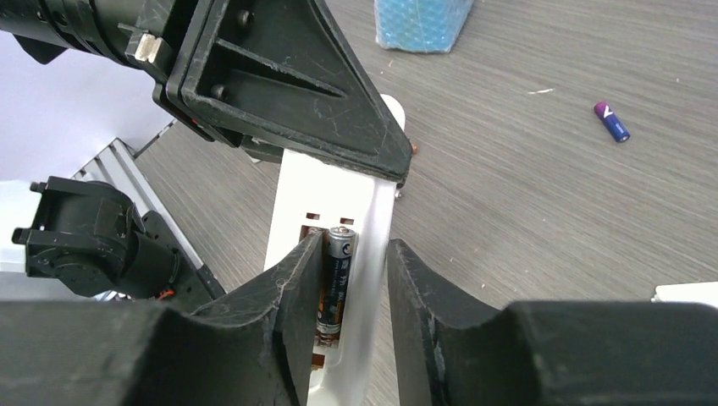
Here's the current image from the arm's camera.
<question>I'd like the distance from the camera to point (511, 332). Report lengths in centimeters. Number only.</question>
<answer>3.7</answer>
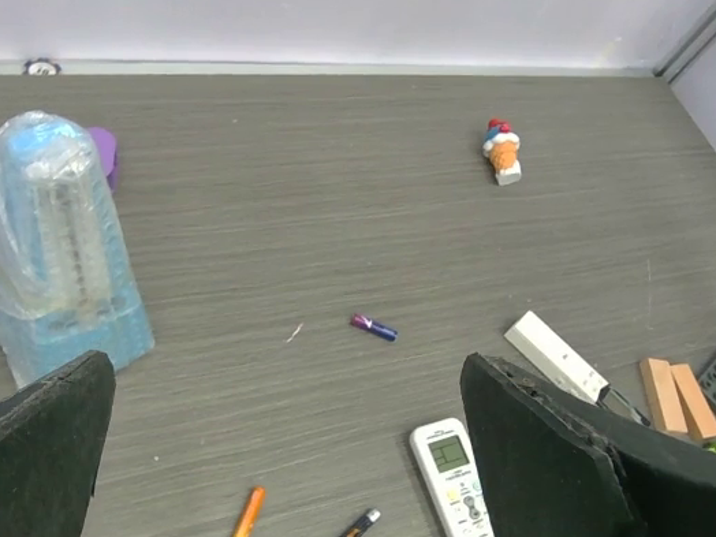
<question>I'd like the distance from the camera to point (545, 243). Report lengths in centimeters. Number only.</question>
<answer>68.0</answer>
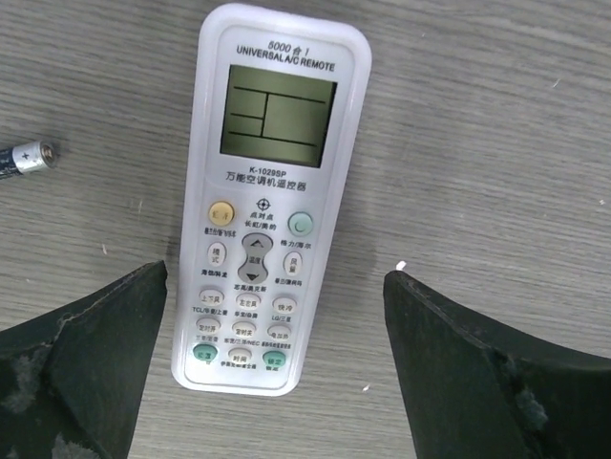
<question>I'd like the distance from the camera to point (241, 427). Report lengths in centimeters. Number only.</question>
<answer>19.0</answer>
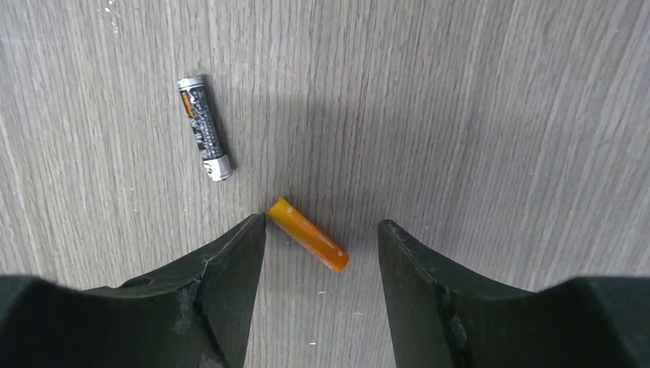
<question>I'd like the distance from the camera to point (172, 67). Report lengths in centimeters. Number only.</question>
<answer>13.1</answer>
